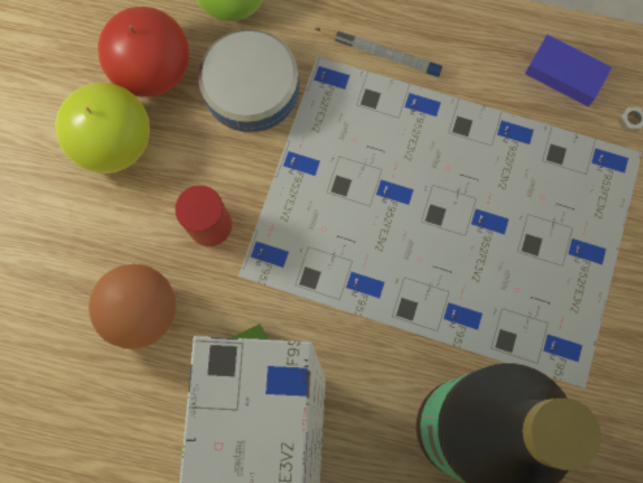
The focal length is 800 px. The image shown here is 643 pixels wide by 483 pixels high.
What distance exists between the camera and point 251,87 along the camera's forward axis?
2.197 feet

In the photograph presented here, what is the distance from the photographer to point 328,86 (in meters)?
0.70

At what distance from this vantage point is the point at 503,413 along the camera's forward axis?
0.41 meters

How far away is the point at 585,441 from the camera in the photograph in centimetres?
34.5

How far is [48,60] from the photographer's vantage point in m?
0.72

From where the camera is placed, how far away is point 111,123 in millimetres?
633

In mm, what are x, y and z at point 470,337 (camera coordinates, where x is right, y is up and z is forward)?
(122, -79, 654)

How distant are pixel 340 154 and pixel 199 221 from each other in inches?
5.66

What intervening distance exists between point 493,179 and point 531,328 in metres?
0.13

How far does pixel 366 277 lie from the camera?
667 millimetres

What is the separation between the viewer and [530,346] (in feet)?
2.14

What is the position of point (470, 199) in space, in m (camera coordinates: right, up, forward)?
(0.127, 0.036, 0.680)

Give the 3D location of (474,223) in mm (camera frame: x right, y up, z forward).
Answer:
(130, 16, 675)

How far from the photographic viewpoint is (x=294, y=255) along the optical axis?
26.50 inches
